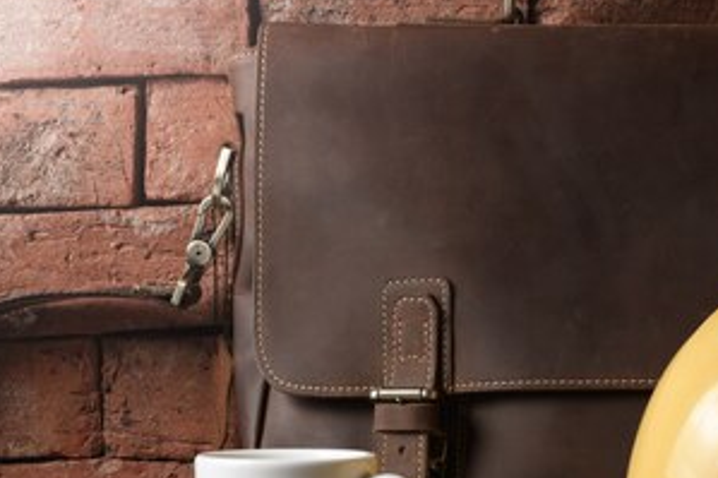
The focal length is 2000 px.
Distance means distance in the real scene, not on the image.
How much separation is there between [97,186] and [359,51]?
0.38 metres

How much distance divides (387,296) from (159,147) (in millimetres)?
394

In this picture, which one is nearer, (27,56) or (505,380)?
(505,380)

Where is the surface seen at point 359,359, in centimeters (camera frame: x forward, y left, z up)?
(170, 0, -10)

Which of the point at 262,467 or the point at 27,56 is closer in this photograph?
the point at 262,467

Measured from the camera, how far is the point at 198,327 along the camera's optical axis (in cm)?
198

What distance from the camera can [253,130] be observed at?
178cm

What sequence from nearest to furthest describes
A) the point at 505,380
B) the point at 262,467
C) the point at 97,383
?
the point at 262,467
the point at 505,380
the point at 97,383

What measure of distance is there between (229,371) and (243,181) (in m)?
0.24

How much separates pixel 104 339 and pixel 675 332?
607 millimetres

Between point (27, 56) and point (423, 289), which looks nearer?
point (423, 289)

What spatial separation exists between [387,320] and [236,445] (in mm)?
283

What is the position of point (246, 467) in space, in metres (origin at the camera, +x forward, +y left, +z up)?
(1.33, 0.07, -0.15)

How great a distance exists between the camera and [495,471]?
1709mm

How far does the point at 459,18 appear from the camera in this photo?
197cm

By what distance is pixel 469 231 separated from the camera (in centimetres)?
171

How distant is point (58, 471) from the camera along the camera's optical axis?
1988 millimetres

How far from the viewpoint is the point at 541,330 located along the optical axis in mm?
1693

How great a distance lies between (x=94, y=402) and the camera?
1.99m

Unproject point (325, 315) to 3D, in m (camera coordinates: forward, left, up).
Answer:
(1.71, 0.03, -0.07)

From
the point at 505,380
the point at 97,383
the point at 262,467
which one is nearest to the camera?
the point at 262,467

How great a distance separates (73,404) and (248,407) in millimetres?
293

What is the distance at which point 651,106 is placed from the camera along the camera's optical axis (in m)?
1.72
